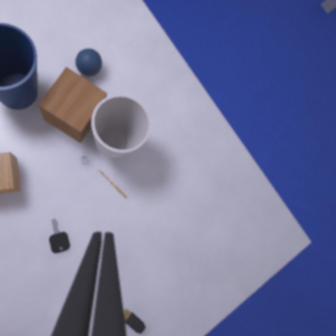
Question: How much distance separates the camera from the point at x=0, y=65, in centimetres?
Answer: 37.5 centimetres

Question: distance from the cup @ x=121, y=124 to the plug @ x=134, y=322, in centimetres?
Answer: 27.1 centimetres

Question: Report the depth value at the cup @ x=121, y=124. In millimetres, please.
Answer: 428 millimetres

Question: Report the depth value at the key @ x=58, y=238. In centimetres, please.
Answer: 39.2 centimetres

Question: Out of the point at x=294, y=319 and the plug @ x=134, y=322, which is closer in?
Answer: the plug @ x=134, y=322

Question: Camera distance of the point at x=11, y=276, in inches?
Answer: 14.6 inches

